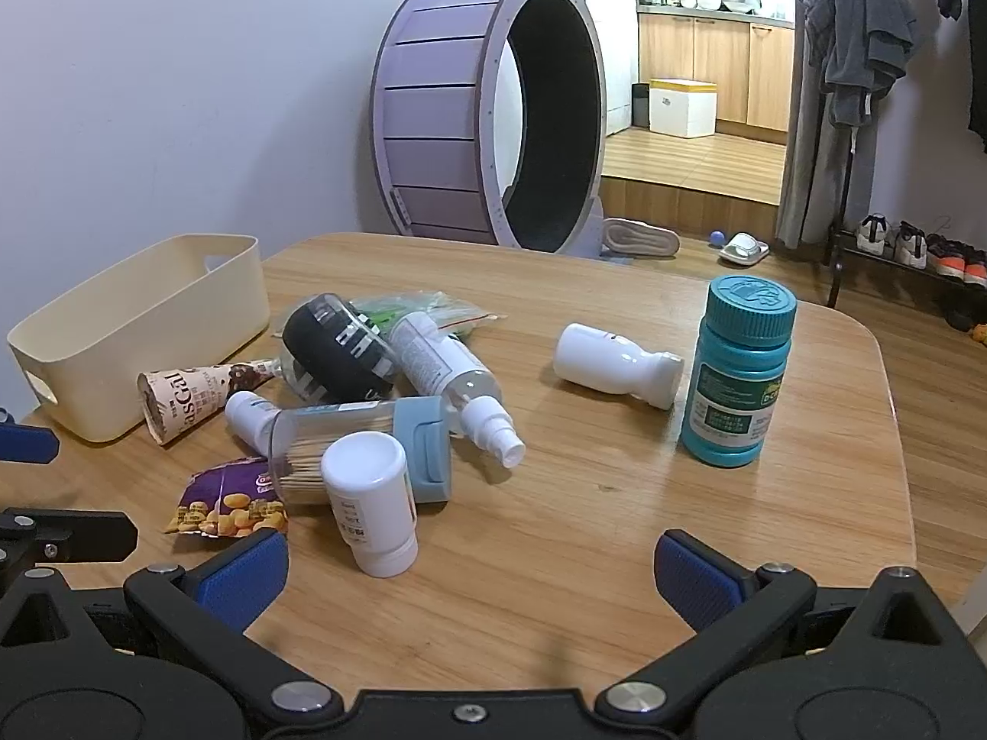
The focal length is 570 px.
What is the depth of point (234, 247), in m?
0.432
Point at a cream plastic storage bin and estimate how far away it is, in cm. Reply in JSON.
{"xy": [155, 311], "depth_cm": 32.5}
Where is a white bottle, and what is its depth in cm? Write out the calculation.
Location: (600, 360)
Edges: (609, 392), (626, 338)
Span in the image = √((626 - 609)² + (392 - 338)²) = 57 px
Physical span ≈ 3.2 cm
Distance = focal length · physical span / span in the image = 570 · 3.2 / 57 = 32.0 cm
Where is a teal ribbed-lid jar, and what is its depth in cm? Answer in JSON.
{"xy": [749, 311], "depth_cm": 22.8}
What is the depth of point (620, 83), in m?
2.773
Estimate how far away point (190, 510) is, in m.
0.250
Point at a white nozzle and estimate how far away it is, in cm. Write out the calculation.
Location: (486, 422)
Edges: (469, 402), (519, 463)
Span in the image = √((519 - 469)² + (463 - 402)²) = 79 px
Physical span ≈ 4.0 cm
Distance = focal length · physical span / span in the image = 570 · 4.0 / 79 = 28.9 cm
